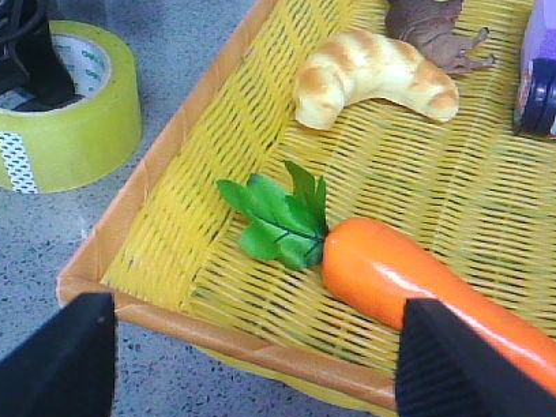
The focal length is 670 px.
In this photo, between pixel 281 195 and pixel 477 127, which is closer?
pixel 281 195

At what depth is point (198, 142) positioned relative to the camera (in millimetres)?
333

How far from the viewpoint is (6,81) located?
0.386 m

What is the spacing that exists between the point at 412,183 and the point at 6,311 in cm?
23.4

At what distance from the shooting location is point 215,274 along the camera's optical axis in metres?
0.335

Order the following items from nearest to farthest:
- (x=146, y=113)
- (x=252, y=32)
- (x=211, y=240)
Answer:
1. (x=211, y=240)
2. (x=252, y=32)
3. (x=146, y=113)

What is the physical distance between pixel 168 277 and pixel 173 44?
0.248m

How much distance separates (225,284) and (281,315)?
32 millimetres

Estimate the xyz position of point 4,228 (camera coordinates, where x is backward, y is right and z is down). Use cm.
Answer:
(-37.5, -15.3, 1.1)

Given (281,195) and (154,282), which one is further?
(281,195)

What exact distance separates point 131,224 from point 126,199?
11mm

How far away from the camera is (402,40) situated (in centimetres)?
46.6

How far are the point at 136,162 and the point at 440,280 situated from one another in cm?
20.2

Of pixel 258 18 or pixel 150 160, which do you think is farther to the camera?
pixel 258 18

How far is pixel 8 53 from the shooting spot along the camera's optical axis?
1.245 feet

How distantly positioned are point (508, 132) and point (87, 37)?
275mm

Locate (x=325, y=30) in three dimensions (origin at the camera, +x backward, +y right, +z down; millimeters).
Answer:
(-471, 33, -126)

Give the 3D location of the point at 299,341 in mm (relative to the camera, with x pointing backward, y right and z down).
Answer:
(-315, 10, 61)

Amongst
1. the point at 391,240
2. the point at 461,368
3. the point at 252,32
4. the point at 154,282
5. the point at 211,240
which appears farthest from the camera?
the point at 252,32

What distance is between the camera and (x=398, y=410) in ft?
0.388

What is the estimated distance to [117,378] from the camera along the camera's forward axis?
31.6cm

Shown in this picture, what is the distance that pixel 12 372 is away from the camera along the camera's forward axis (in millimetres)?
85

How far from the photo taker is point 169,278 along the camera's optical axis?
12.15 inches
